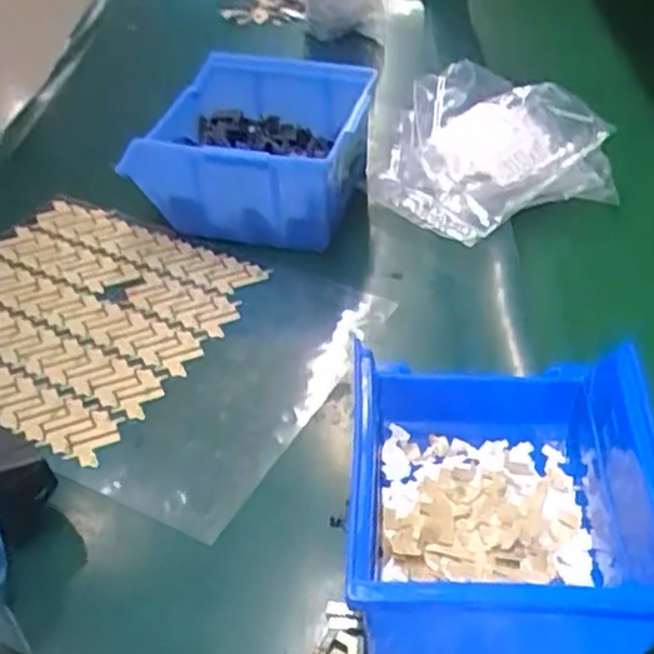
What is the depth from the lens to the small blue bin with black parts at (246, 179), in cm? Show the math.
Edges: (116, 164), (365, 164)
Actual size across the view ~ 15.7 cm
Size in the image = 365 - 116 = 249 px
Focal length ~ 790 px
Distance = focal length * actual size / size in the image = 790 * 15.7 / 249 = 49.8 cm
